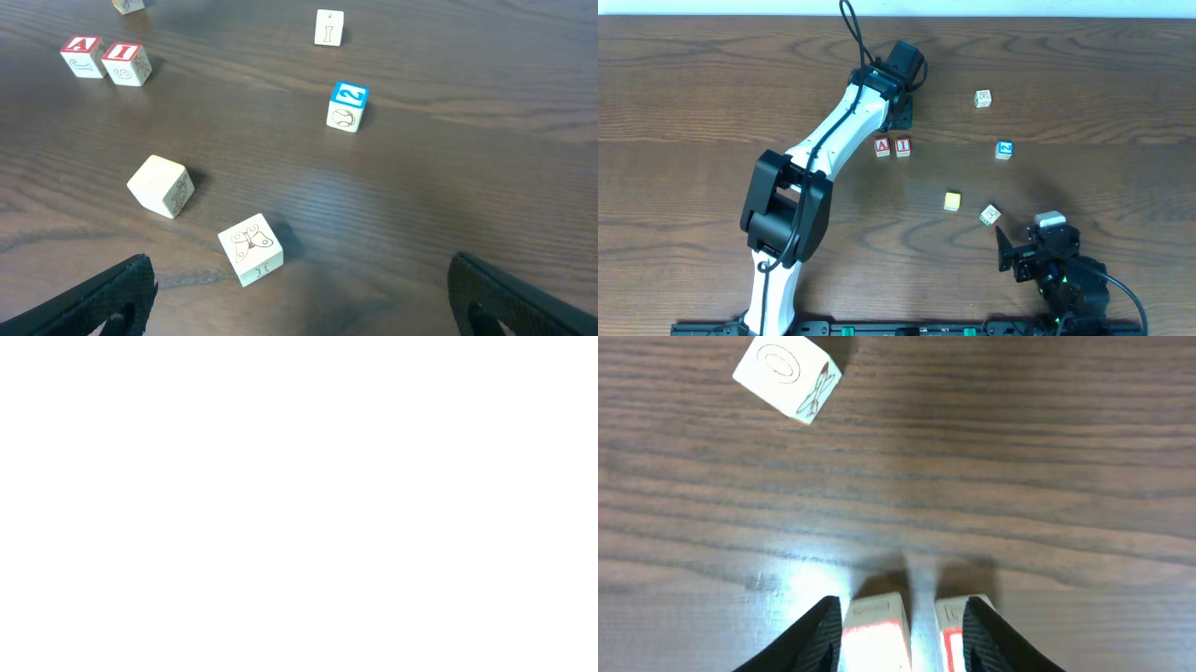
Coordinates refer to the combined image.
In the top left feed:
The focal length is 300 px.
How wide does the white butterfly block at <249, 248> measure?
Roughly 31mm.

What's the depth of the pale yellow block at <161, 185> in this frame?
Roughly 202mm.

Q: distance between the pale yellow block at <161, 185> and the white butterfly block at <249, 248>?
Roughly 75mm.

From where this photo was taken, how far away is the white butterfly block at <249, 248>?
Roughly 182mm.

